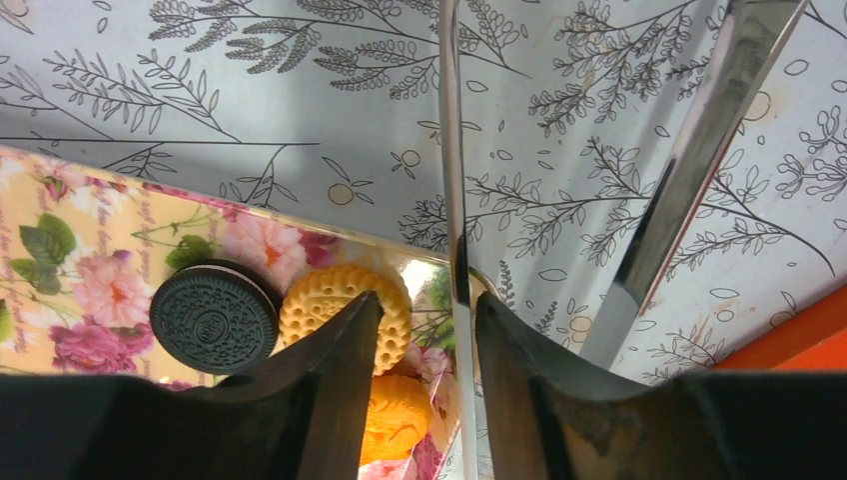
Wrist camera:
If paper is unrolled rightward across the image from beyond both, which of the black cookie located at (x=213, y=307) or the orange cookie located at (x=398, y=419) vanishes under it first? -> the black cookie
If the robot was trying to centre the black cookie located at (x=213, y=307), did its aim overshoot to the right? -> yes
